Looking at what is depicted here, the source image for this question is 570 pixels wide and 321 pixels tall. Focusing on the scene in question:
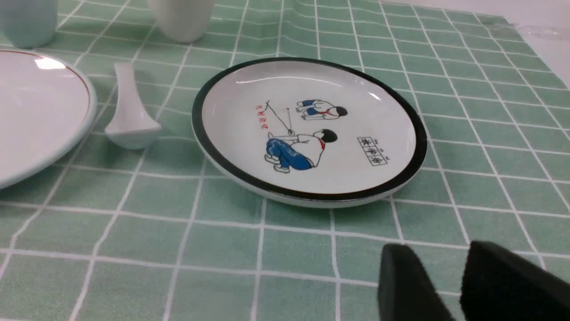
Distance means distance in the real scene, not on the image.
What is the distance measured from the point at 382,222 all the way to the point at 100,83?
0.281m

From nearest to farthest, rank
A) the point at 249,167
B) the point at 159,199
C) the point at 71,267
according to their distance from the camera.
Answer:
the point at 71,267, the point at 159,199, the point at 249,167

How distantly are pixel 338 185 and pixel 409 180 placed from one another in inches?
2.55

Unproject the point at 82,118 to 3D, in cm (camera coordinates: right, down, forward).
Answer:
(-16.1, -3.8, 31.0)

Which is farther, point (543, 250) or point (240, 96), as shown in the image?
point (240, 96)

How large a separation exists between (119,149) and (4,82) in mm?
126

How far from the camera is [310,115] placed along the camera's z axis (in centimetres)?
37.1

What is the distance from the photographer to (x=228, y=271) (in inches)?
9.80

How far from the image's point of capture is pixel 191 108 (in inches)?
14.33

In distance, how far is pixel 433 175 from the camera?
33.8 centimetres

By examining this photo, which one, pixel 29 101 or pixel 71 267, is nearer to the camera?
pixel 71 267

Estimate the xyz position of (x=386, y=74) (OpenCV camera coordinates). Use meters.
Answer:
(0.104, -0.104, 0.449)

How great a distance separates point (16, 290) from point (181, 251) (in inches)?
3.55

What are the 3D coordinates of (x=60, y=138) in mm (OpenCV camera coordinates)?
(-168, -21, 295)

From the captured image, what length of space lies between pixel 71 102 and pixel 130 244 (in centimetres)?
14.5

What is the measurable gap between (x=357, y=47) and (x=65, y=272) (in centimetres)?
38.5

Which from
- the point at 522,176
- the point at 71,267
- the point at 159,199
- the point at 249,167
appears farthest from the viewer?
the point at 522,176

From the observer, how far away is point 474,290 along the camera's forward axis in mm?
109

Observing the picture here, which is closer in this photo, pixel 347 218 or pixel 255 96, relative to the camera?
pixel 347 218

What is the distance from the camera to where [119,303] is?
227 millimetres

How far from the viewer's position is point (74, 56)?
15.76 inches

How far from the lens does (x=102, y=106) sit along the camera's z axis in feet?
1.152

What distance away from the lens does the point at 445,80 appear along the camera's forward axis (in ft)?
1.490
